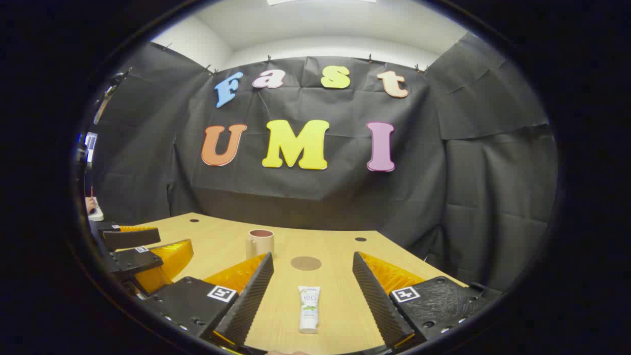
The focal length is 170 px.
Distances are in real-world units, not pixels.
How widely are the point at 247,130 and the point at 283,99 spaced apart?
319mm

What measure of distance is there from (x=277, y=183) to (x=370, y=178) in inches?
19.11

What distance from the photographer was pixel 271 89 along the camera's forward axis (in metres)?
0.910

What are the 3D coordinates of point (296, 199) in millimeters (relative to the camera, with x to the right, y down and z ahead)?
(-99, 125, 823)

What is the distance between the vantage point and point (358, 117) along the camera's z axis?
2.810 feet

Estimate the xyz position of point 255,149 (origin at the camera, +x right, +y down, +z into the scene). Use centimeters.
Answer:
(-34.1, -18.1, 87.0)

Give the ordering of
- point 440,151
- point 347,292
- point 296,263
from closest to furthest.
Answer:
point 347,292
point 296,263
point 440,151

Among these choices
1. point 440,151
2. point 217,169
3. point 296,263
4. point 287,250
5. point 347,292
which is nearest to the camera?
point 347,292

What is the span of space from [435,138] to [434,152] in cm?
10.4

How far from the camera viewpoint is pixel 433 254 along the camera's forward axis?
25.34 inches

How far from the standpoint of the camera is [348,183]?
81.0 centimetres

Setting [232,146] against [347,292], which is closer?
[347,292]

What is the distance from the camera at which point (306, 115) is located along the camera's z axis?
0.882 m

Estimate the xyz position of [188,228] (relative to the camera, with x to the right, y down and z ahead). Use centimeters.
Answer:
(-59.2, 26.1, 54.4)

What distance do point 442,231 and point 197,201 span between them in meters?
1.500

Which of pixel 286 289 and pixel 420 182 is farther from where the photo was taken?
pixel 420 182

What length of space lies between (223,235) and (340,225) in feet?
1.932

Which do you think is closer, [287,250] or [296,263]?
[296,263]

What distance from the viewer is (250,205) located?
83.0 centimetres

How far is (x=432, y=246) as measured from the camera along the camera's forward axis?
26.65 inches

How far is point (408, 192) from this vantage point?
0.780 meters

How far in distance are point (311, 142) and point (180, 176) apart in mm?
972

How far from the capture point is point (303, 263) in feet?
1.409
